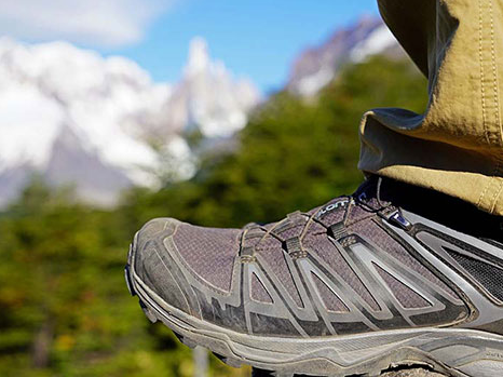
Q: Between the toe cap @ [158, 261] and the gray hiking shoe @ [390, 295], how far is it?
A: Approximately 0.141m
